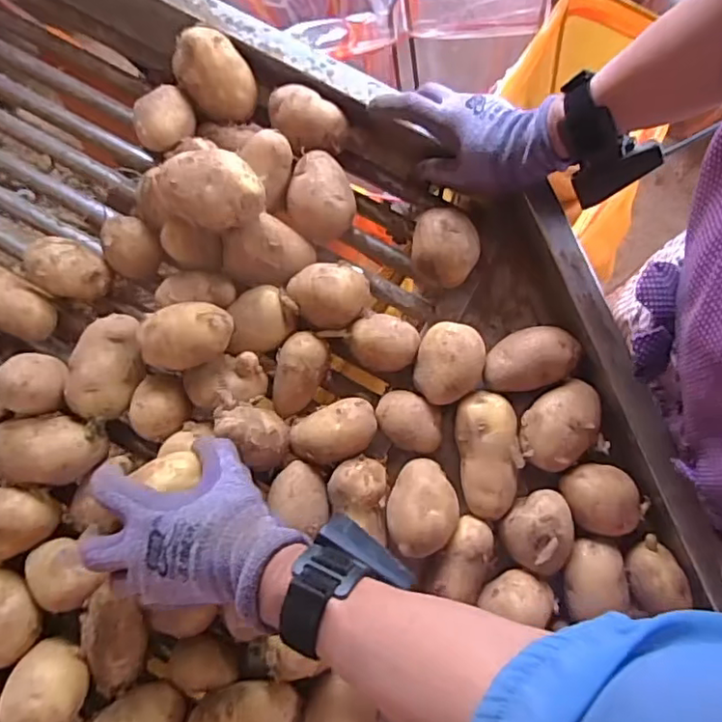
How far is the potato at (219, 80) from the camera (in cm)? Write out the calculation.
Edges: (181, 31), (247, 120)
Physical size ≈ 9.7 cm
Apparent size = √((247 - 181)² + (120 - 31)²) = 111 px
Focal length ≈ 590 px
Distance = focal length · physical size / apparent size = 590 · 9.7 / 111 = 51.6 cm
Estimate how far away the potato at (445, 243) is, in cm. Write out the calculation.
Edges: (445, 207), (445, 289)
Physical size ≈ 7.2 cm
Apparent size = 289 - 207 = 82 px
Distance = focal length · physical size / apparent size = 590 · 7.2 / 82 = 51.8 cm
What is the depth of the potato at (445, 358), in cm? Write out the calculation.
Edges: (446, 321), (446, 405)
Physical size ≈ 7.0 cm
Apparent size = 405 - 321 = 84 px
Distance = focal length · physical size / apparent size = 590 · 7.0 / 84 = 49.2 cm
